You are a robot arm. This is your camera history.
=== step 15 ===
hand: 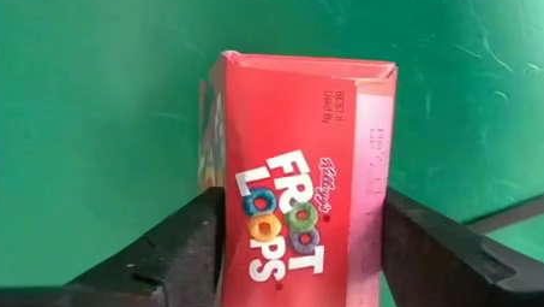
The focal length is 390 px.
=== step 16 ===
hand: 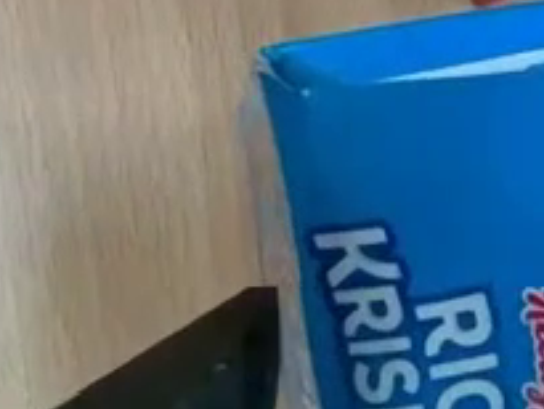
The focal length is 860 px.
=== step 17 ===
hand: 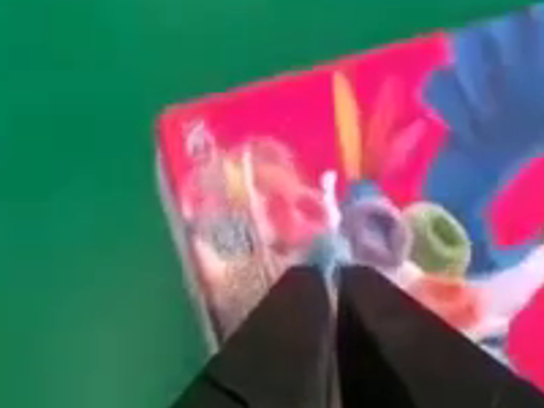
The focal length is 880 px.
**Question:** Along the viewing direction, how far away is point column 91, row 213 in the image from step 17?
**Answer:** Approximately 0.161 meters.

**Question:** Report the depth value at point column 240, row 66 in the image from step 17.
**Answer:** Roughly 0.170 meters from the viewpoint.

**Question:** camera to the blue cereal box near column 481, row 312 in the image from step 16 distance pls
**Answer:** The blue cereal box near column 481, row 312 in the image from step 16 sits about 0.085 meters away.

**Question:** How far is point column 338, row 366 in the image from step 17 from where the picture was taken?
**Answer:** It's about 0.095 meters away.

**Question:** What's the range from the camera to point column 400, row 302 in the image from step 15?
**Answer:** Its depth is about 0.091 meters.

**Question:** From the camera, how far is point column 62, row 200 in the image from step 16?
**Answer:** I'd estimate 0.202 meters.

